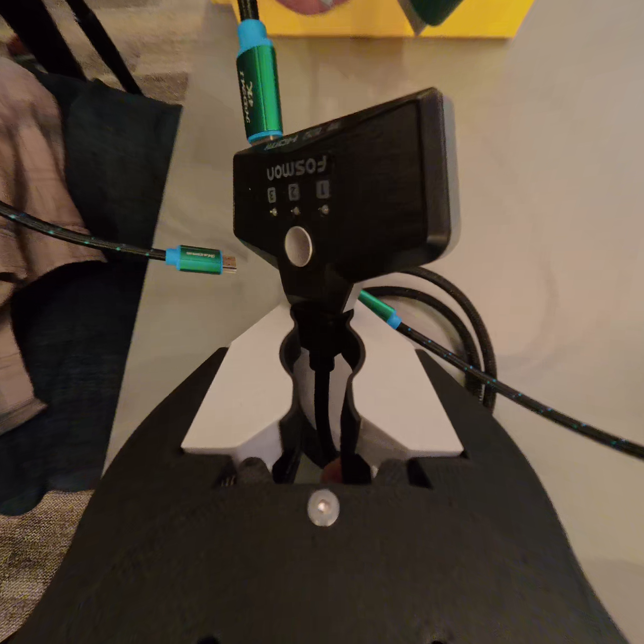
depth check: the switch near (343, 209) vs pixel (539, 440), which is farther Pixel (539, 440)
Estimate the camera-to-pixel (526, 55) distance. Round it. 25 cm
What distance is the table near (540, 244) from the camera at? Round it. 20 cm
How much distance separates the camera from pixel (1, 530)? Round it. 77 cm
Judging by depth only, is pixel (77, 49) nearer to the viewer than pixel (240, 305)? No
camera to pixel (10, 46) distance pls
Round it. 125 cm
